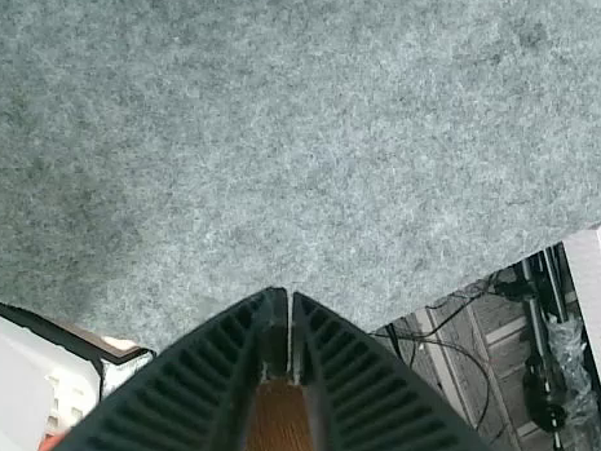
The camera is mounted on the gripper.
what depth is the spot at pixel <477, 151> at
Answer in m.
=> Close to 0.268 meters.
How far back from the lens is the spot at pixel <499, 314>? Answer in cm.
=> Close to 121.1 centimeters.
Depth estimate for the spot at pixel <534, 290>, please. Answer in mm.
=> Approximately 1161 millimeters.
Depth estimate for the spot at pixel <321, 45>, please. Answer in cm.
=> 24.1 centimeters, roughly.
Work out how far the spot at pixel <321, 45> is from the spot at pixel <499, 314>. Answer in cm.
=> I'd say 108.4 centimeters.
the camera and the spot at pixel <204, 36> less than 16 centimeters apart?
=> No.
